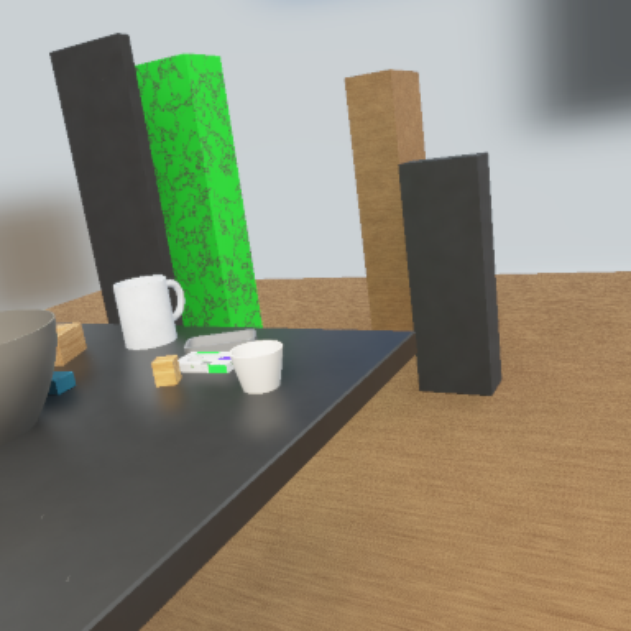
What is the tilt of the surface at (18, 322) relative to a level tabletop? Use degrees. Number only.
82

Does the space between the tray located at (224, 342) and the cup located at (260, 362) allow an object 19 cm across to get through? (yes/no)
no

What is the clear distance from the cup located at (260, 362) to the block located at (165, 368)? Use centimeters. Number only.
8

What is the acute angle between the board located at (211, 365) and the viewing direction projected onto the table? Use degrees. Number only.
65

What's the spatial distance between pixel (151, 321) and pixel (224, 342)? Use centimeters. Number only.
11

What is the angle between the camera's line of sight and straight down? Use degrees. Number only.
75

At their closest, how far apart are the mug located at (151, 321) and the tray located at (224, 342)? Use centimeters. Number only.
5

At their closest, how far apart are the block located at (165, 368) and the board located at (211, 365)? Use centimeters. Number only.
2

